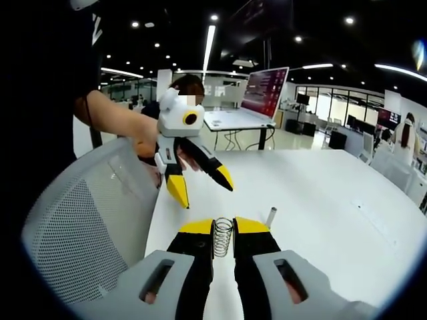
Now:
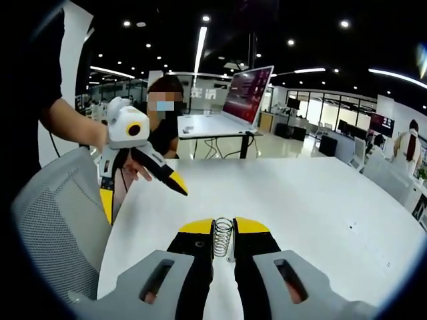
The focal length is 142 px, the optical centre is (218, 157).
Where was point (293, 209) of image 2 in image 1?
[310, 190]
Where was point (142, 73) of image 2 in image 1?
[151, 72]
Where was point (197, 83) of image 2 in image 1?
[206, 80]
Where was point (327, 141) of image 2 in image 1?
[337, 136]
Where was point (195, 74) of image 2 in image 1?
[203, 72]
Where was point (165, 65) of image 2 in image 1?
[174, 64]
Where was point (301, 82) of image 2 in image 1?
[309, 77]
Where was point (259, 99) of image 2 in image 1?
[277, 96]
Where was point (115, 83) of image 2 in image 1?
[124, 82]
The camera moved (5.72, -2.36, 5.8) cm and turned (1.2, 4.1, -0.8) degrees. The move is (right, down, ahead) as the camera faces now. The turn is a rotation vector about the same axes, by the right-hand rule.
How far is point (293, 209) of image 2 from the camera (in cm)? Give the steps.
Same point in image 1: (310, 190)
Lens distortion: too large to triangulate
Depth by eye ≈ 33.0 cm
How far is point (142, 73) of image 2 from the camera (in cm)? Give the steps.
Same point in image 1: (151, 72)
Lens distortion: too large to triangulate
Depth by eye ≈ 438.7 cm
